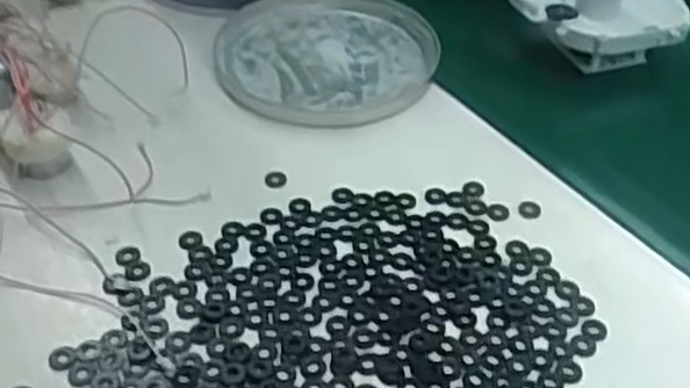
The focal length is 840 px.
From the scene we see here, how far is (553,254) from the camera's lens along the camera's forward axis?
1.254ft

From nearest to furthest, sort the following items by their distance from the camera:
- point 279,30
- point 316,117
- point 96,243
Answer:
point 96,243 < point 316,117 < point 279,30

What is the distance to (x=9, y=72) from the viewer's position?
1.387 feet

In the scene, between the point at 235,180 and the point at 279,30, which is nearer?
the point at 235,180

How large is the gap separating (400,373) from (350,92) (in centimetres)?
19.7

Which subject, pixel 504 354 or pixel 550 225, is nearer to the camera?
pixel 504 354

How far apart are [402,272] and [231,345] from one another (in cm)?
8.3

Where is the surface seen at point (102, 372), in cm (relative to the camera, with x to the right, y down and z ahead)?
(-9.4, 6.9, 33.3)

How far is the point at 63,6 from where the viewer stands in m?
0.525

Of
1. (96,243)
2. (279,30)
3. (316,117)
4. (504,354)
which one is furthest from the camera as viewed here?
(279,30)

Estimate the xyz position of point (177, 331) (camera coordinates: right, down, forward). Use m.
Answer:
(-0.069, 0.056, 0.351)

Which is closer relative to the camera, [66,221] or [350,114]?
[66,221]

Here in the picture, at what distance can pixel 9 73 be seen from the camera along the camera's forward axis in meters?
0.423

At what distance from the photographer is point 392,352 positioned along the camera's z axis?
0.343 m

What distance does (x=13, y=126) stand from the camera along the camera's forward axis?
410 mm

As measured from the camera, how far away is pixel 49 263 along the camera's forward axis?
1.235 feet

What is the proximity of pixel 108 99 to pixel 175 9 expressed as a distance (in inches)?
4.33

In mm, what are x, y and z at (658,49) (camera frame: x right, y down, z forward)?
(195, -90, 514)

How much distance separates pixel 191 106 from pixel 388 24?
14.2cm

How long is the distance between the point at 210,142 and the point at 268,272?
0.326ft

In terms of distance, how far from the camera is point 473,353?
0.347 metres

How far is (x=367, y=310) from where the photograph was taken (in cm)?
36.1

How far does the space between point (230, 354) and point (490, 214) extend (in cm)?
14.2
